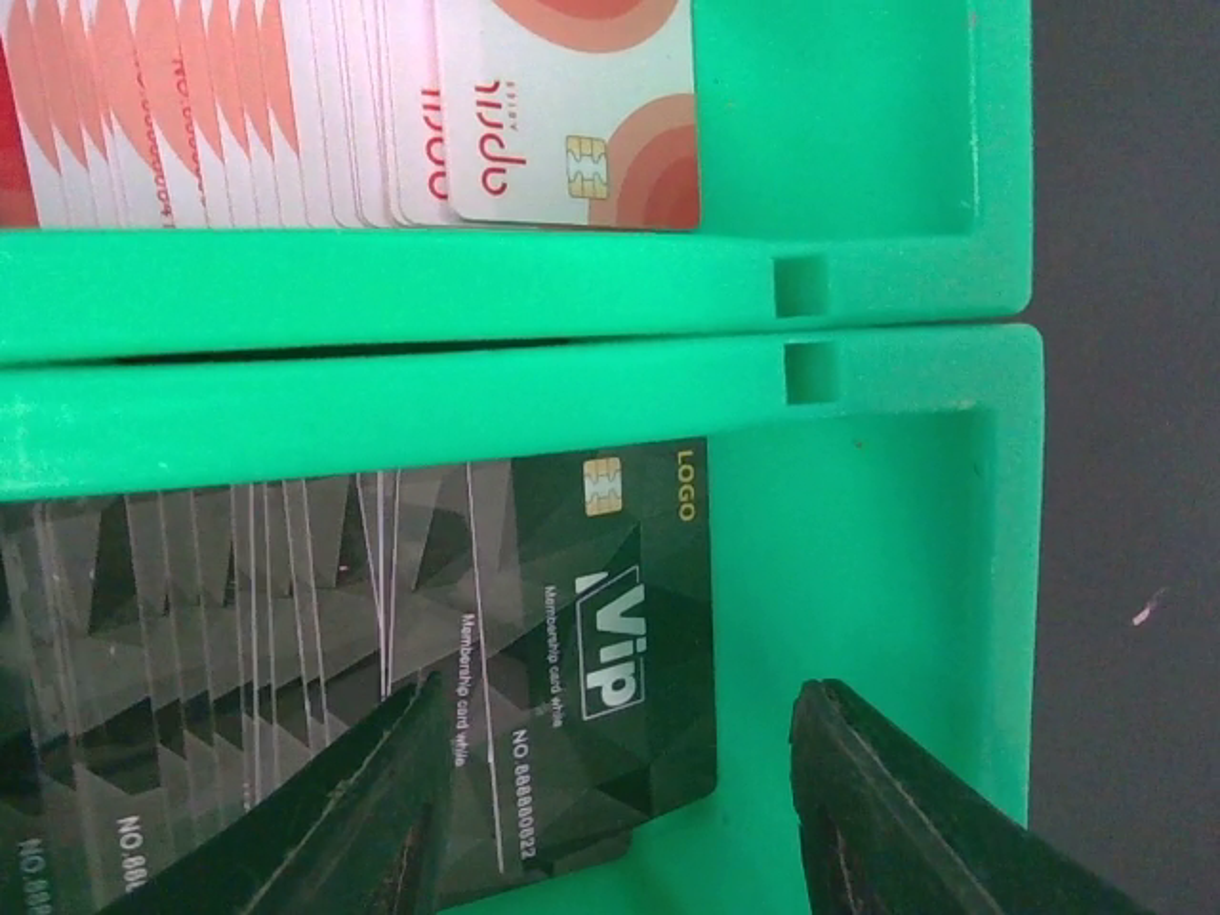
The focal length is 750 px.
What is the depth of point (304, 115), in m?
0.122
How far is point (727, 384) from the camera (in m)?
0.081
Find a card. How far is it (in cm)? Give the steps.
Pixel: (569, 100)
Endpoints: (447, 114), (694, 114)
Span in the image = 694 - 447 = 247 px
Actual span ≈ 4.5 cm
Depth = focal length · actual span / span in the image = 750 · 4.5 / 247 = 13.7 cm
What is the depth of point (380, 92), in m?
0.125
